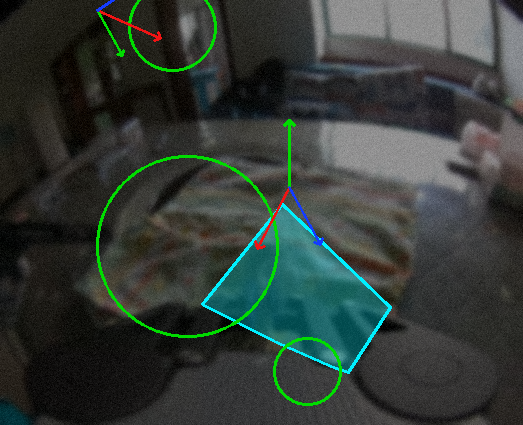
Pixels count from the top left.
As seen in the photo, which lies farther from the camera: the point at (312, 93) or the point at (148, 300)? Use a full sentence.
Of the point at (312, 93) and the point at (148, 300), the more remote from the camera is the point at (312, 93).
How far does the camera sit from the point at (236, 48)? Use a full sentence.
The distance between the lens and the point at (236, 48) is 188.0 centimetres.
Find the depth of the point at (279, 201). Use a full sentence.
In camera coordinates, the point at (279, 201) has a depth of 31.3 centimetres.
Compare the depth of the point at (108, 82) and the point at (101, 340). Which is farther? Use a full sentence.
Comparing the point at (101, 340) and the point at (108, 82), the more distant object is the point at (108, 82).
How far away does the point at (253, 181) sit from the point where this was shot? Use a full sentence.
Looking through the camera, the point at (253, 181) is about 35.4 centimetres away.
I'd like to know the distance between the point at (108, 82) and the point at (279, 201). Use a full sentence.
In the real scene, the point at (108, 82) and the point at (279, 201) are separated by 398.4 centimetres, point to point.
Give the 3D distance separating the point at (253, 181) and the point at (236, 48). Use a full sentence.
A string stretched from the point at (253, 181) to the point at (236, 48) would measure 226.5 centimetres.
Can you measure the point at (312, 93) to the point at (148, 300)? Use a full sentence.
A straight line from the point at (312, 93) to the point at (148, 300) would be 192.5 centimetres long.
